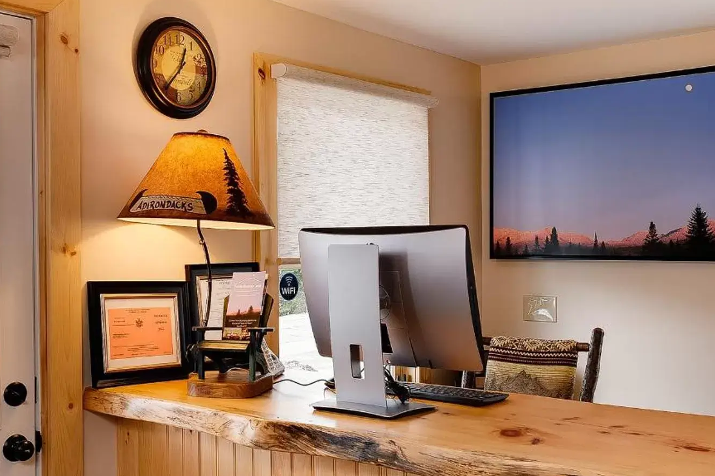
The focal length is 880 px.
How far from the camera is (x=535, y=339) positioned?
12.6 ft

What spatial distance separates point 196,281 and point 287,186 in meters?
0.64

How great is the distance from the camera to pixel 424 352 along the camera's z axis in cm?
233

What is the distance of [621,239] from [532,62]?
101cm

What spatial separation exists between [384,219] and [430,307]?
5.44 ft

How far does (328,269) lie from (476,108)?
249 cm

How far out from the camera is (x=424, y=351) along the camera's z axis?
2.33 meters

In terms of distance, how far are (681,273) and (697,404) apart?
1.90ft

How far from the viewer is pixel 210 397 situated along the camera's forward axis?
250cm

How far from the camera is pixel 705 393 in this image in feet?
12.9

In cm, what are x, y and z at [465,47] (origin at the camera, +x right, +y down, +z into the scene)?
(52, -92, 418)

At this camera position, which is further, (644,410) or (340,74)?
(340,74)

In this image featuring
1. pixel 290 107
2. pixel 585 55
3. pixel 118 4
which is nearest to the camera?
pixel 118 4

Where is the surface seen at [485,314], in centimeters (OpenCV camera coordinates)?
(67, 39, 459)

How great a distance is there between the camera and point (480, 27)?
378cm

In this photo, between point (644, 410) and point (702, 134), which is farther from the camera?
point (702, 134)

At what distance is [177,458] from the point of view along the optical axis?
8.40 feet

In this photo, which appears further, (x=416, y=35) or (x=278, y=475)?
(x=416, y=35)

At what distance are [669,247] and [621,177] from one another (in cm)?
39

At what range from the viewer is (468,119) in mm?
4513

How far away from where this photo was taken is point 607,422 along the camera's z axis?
211 centimetres

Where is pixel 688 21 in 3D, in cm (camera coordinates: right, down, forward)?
(143, -93, 373)

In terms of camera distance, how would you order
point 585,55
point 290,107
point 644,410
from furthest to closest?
point 585,55
point 290,107
point 644,410
